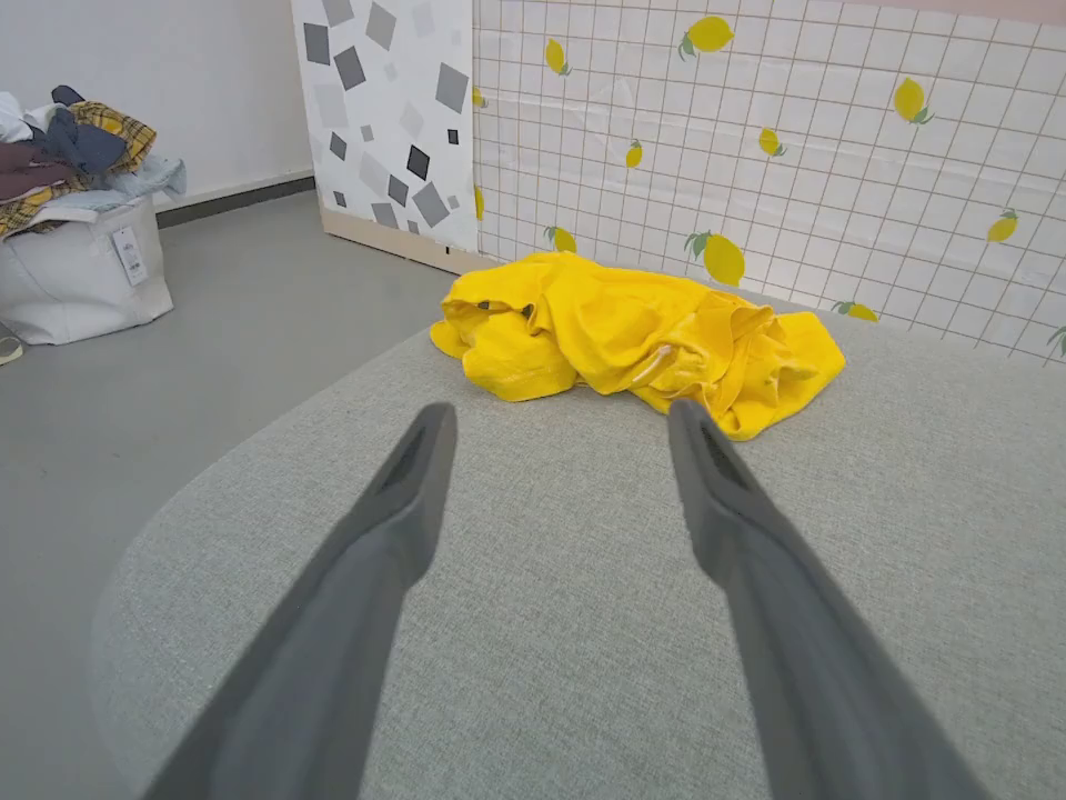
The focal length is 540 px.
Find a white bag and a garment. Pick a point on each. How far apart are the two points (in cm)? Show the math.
White bag: pixel (50, 279), depth ≈ 101.6 cm
Garment: pixel (559, 320), depth ≈ 33.5 cm
Difference in the image plane ≈ 97.0 cm
Depth difference = 101.6 - 33.5 = 68.1 cm
Straight-line distance = √(difference in the image plane² + depth difference²) = √(97.0² + 68.1²) = 118.5 cm
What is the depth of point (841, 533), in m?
0.262
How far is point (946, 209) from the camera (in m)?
0.802
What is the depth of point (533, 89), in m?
1.049
